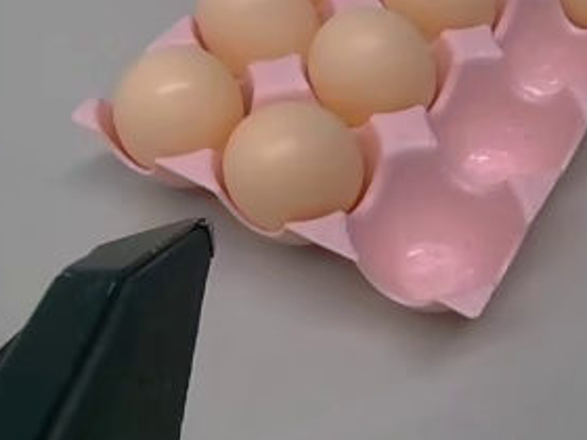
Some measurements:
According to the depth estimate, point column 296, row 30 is 269 mm from the camera.
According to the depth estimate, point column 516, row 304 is 239 mm from the camera.
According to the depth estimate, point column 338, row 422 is 217 mm from the camera.
